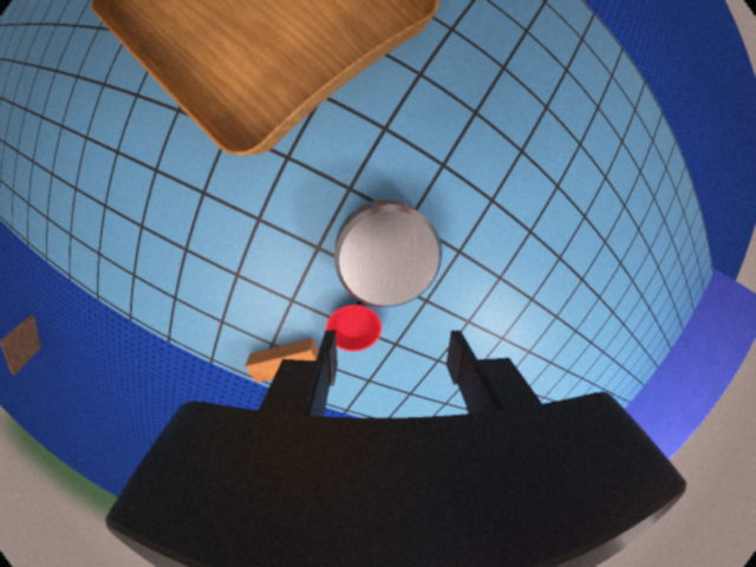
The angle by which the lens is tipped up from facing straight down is 26°.
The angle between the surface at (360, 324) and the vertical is 90°.
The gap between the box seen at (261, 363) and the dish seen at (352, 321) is 1.8 cm.
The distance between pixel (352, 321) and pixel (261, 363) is 10.0 cm.
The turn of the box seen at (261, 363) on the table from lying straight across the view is 15°.
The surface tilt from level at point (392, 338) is 0°.
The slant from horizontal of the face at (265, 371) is 0°.
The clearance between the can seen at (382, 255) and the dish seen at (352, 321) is 1.2 cm.
